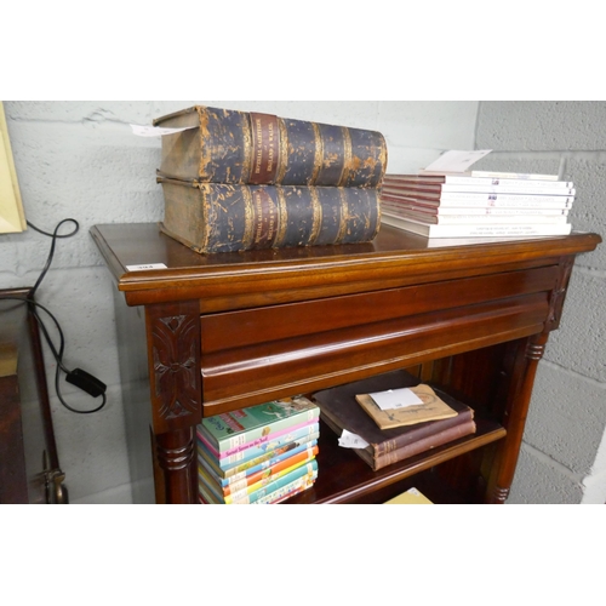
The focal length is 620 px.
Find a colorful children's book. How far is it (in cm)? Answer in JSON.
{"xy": [255, 423], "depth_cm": 107.2}
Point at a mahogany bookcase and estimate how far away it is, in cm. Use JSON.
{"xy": [335, 343], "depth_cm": 97.6}
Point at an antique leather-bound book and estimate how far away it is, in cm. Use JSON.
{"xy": [269, 149], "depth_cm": 88.6}
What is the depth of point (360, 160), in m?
0.960
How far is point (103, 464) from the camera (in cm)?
130.4
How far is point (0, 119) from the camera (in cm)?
102.4
